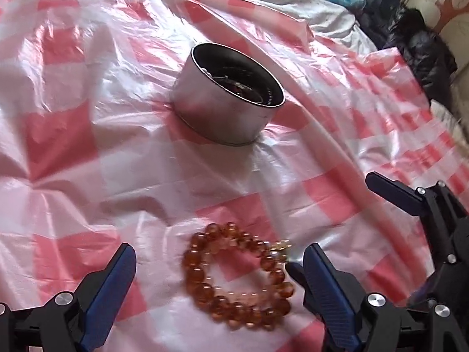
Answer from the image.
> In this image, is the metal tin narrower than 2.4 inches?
No
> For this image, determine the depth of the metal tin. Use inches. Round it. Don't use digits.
Seven inches
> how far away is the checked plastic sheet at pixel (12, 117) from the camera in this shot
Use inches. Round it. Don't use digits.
Six inches
